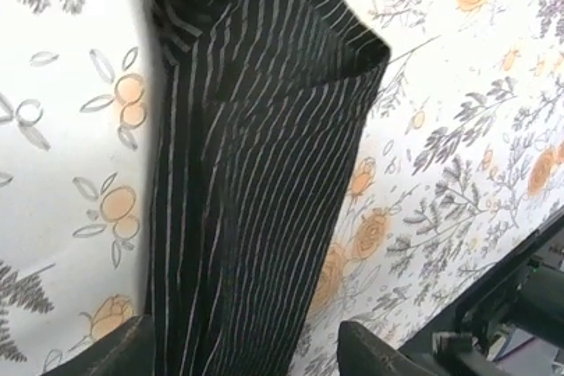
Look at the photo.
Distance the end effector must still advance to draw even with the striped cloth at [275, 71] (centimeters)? 9.1 cm
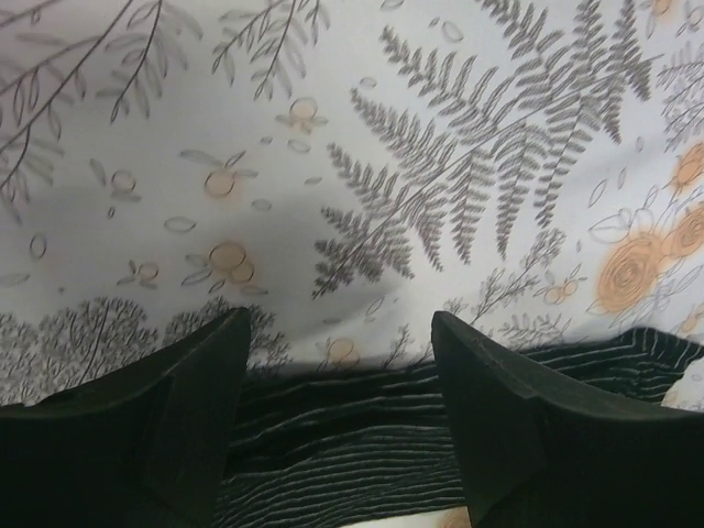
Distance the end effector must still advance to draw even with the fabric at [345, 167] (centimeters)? 3.4 cm
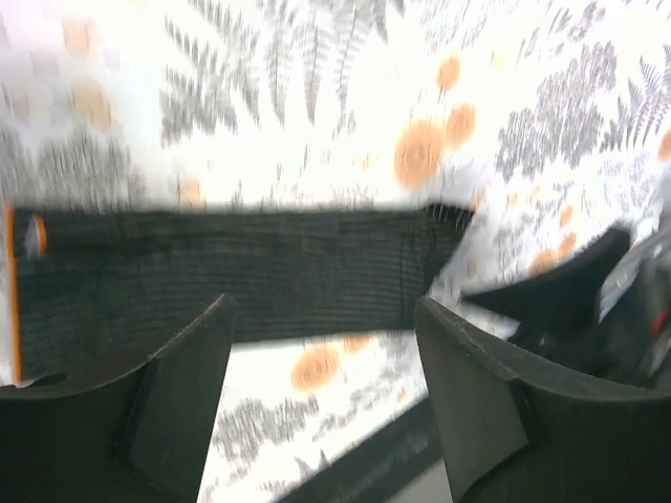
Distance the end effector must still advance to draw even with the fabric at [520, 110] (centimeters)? 20.5 cm
